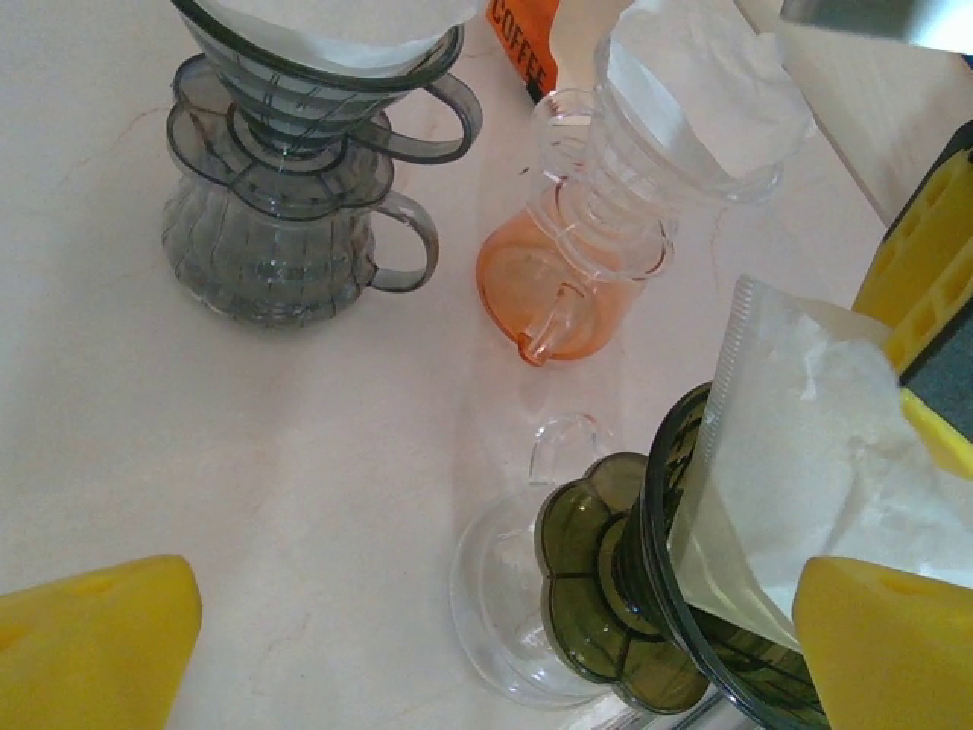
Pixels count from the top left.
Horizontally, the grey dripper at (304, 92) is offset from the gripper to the left.
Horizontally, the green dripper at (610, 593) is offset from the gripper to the right.
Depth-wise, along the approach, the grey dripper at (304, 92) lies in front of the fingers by 14 centimeters.
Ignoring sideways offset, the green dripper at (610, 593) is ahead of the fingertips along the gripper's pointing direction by 9 centimeters.
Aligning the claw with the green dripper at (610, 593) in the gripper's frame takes 4 centimeters to the right and 10 centimeters down.
